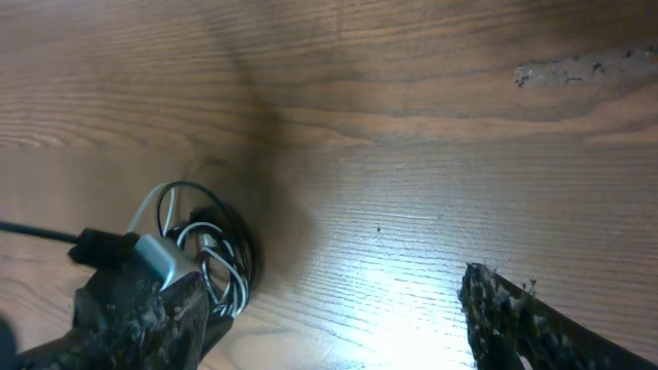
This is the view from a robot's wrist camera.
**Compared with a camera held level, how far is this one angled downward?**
64°

